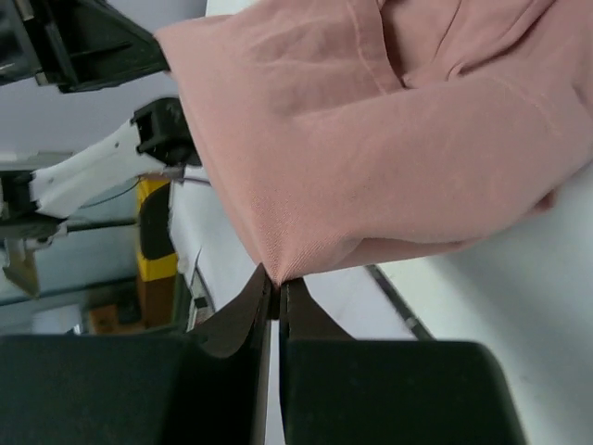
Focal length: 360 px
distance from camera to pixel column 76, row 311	3951 millimetres.
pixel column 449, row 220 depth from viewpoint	177 millimetres.
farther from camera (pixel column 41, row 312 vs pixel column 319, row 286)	Pixel column 41, row 312.
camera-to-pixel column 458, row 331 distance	283 millimetres.
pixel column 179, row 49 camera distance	241 millimetres.
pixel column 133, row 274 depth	4294 millimetres.
